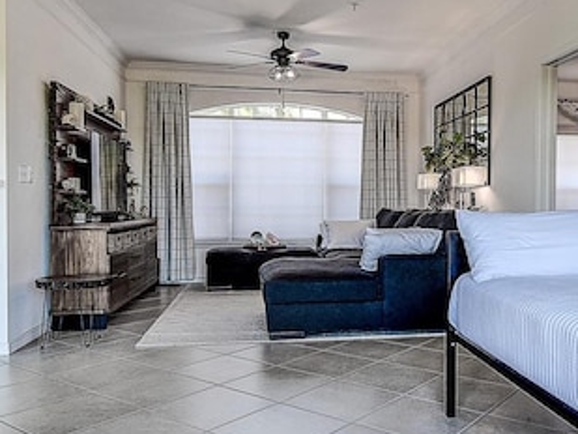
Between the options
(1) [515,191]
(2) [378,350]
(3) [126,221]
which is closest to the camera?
(2) [378,350]

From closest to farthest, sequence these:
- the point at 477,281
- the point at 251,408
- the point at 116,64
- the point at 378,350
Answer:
the point at 477,281
the point at 251,408
the point at 378,350
the point at 116,64

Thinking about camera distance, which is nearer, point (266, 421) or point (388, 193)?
point (266, 421)

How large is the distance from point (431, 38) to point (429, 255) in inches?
112

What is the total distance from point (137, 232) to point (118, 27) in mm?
2051

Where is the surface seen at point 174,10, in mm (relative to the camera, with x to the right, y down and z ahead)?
(-996, -1874, 5294)

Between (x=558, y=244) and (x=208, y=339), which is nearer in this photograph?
(x=558, y=244)

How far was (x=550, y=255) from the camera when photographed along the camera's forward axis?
90.2 inches

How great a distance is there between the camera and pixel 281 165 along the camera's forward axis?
307 inches

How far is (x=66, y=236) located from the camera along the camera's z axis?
4.76m

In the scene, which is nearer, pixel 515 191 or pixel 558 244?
pixel 558 244

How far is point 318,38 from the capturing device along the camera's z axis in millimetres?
5947

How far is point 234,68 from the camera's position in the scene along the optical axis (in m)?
7.44

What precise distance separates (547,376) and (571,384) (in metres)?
0.14

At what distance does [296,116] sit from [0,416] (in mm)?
5737

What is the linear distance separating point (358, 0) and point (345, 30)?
2.86 ft

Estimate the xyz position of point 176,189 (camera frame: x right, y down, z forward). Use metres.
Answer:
(-1.39, -0.35, 7.51)

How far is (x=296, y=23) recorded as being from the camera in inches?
215

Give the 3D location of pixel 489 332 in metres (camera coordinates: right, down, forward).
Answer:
(0.75, 0.43, 2.02)

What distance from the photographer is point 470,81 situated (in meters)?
5.65

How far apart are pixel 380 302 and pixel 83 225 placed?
2471 millimetres

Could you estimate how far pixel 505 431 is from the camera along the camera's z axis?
224 cm

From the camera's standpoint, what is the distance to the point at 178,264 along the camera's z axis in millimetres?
7446
